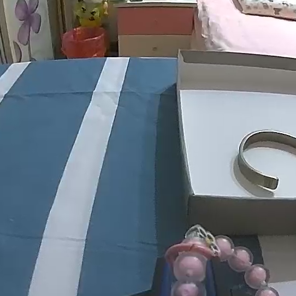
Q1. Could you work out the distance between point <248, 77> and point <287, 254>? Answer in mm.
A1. 211 millimeters

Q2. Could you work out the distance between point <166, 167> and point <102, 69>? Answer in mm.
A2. 190 millimeters

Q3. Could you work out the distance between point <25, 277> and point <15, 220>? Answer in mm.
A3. 47 millimeters

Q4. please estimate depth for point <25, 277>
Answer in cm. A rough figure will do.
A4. 17 centimeters

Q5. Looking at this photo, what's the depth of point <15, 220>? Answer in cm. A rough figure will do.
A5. 21 centimeters

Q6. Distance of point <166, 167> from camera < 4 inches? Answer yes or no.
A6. No

